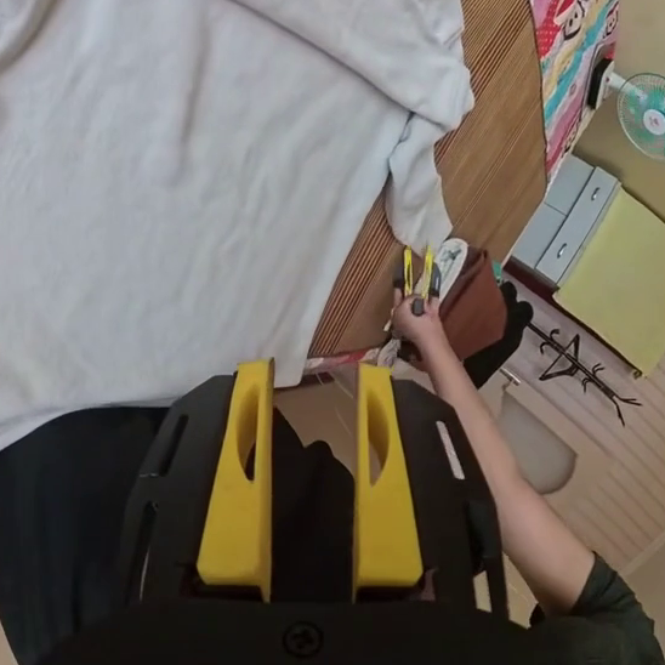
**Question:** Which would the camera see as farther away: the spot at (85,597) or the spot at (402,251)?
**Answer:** spot at (402,251)

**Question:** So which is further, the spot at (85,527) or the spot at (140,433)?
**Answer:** spot at (140,433)

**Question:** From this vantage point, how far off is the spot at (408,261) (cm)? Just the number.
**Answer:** 86

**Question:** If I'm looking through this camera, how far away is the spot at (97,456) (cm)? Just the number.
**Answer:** 35

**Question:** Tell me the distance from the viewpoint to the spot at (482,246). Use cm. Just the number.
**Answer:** 124

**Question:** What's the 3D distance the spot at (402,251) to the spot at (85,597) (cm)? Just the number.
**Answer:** 92

